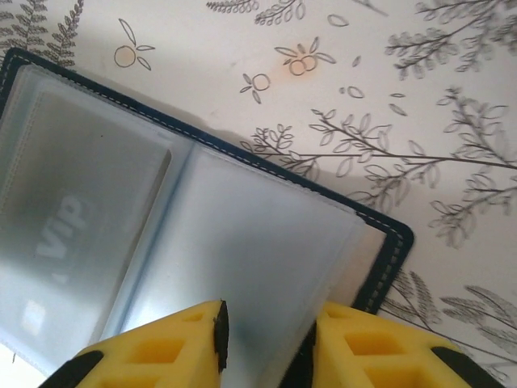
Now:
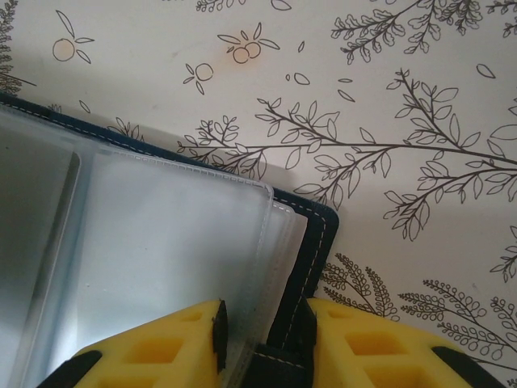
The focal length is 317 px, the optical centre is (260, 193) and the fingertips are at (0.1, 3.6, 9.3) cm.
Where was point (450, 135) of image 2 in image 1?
[497, 150]
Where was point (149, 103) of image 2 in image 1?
[207, 110]
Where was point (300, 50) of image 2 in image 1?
[355, 65]
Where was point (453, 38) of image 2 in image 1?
[504, 58]
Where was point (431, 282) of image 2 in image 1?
[472, 287]
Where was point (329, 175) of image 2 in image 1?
[379, 184]
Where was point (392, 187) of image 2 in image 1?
[438, 197]
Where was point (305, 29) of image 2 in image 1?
[361, 45]
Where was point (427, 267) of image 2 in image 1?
[470, 274]
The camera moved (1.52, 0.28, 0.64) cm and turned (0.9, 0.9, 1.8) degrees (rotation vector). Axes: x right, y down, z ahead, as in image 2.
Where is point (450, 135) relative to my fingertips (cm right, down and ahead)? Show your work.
In image 1: (497, 150)
Lens distortion: small
Corrected for the turn = (497, 150) rotated by (-0.9, -0.9, -1.8) degrees = (487, 148)
Parallax in x = 487 - 450 = 37 px
Pixels from centre = 487 - 260 = 227 px
Depth = (focal length · move right - pixels from centre · move ahead) / parallax = (317 · 1.52 - 227 · 0.64) / 37 = (481.84 - 145.28) / 37 = 336.56 / 37 = 9.1 cm
Right of the camera = (x - centre x) · depth / focal length = (450 - 260) · 9.1 / 317 = 5.5 cm
Down from the camera = (y - centre y) · depth / focal length = (135 - 193) · 9.1 / 317 = -1.7 cm
From the fingertips = (right, down, depth) - fingertips = (5.5, -1.7, 9.1) - (0.1, 3.6, 9.3) = (5.4, -5.3, -0.2) cm
Between the fingers? no
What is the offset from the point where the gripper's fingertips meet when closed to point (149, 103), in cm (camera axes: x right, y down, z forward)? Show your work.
In image 1: (207, 110)
Lens distortion: small
Corrected for the turn = (207, 110) rotated by (-0.9, -0.9, -1.8) degrees = (200, 117)
Parallax in x = 200 - 149 = 51 px
Pixels from centre = 200 - 260 = -60 px
Depth = (focal length · move right - pixels from centre · move ahead) / parallax = (317 · 1.52 - (-60) · 0.64) / 51 = (481.84 - (-38.4)) / 51 = 520.24 / 51 = 10.2 cm
Right of the camera = (x - centre x) · depth / focal length = (149 - 260) · 10.2 / 317 = -3.6 cm
Down from the camera = (y - centre y) · depth / focal length = (103 - 193) · 10.2 / 317 = -2.9 cm
From the fingertips = (right, down, depth) - fingertips = (-3.6, -2.9, 10.2) - (0.1, 3.6, 9.3) = (-3.7, -6.5, 0.9) cm
Between the fingers? no
